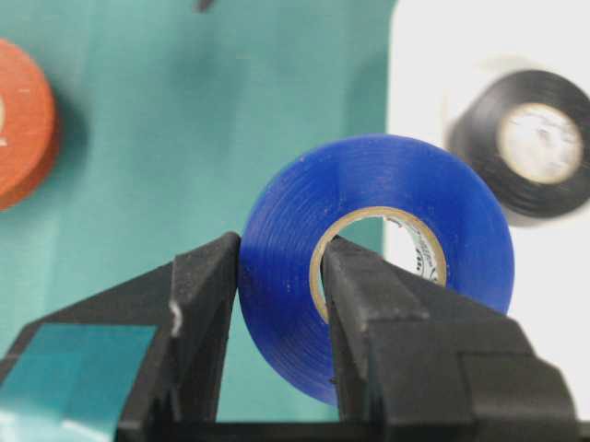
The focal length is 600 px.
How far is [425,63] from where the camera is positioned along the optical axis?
0.285 m

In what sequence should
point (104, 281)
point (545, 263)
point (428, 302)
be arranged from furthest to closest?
point (545, 263) > point (104, 281) > point (428, 302)

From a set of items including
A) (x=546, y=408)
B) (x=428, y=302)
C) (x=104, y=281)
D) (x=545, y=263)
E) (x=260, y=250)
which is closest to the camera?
(x=546, y=408)

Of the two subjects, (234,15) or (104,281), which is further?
(234,15)

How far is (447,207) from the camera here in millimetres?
148

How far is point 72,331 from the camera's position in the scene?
86mm

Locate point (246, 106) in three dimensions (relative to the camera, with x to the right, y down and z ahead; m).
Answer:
(-0.020, -0.057, 0.274)

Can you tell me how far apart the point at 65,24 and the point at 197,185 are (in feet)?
0.311

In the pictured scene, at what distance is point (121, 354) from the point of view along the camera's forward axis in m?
0.081

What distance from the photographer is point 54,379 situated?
0.078 meters

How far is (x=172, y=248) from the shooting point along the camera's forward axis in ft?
0.845

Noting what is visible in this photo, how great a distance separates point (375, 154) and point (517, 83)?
6.13 inches

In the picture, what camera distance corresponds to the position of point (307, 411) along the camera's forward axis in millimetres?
252

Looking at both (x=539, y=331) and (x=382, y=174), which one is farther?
(x=539, y=331)

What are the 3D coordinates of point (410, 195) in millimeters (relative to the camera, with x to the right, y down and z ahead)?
(29, -8, 148)

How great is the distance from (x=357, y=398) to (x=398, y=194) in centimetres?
5.8

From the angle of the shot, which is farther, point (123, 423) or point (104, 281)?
point (104, 281)

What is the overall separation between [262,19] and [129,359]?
0.766ft

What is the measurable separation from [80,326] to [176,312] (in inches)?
0.56

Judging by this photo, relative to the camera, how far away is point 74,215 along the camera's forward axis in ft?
0.836

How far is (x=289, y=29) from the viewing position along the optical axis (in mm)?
283

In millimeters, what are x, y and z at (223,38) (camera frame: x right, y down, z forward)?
(-31, -89, 278)

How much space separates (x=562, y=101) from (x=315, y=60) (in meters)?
0.115
